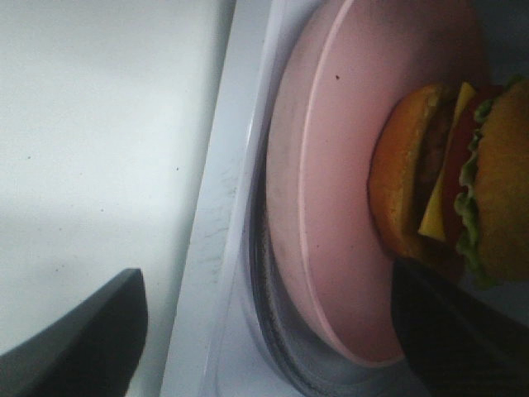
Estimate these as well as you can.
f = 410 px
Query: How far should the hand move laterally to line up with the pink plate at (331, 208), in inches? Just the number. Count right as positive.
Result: 1.4
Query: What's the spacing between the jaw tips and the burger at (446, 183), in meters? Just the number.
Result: 0.120
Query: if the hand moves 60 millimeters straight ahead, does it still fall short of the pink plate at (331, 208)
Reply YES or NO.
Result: YES
